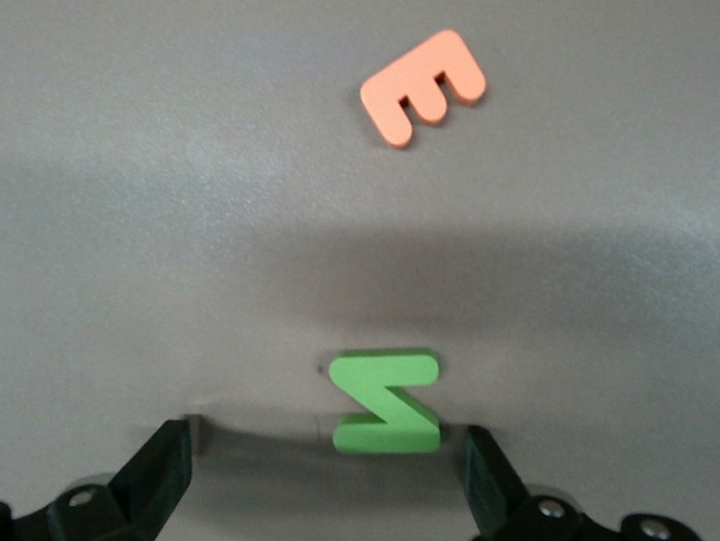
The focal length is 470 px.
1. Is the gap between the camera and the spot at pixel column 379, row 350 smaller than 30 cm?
yes
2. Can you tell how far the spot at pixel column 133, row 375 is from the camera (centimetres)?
14.9
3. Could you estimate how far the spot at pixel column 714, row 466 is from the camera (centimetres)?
14.0
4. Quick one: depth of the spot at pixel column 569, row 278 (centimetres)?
13.7
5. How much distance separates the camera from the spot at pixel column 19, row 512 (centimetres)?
15.6
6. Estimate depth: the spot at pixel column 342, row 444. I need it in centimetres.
13.9
